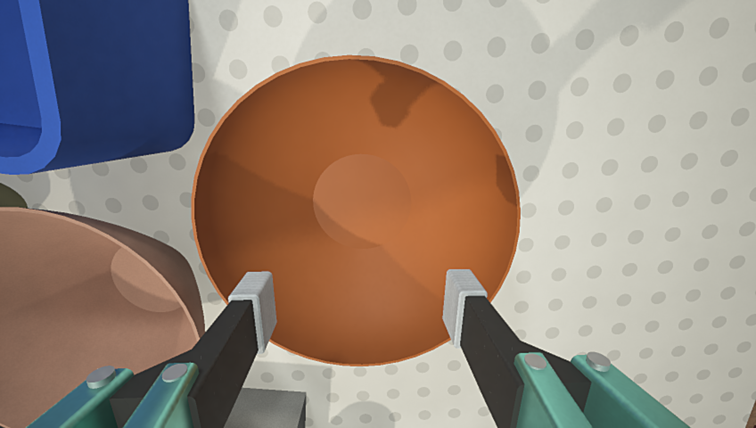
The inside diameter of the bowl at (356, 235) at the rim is 0.155m.
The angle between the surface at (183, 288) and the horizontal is 65°.
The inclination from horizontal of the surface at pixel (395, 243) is 31°.
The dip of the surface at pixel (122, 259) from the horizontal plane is 0°.
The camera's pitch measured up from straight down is 17°.
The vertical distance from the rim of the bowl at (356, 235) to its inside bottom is 0.058m.
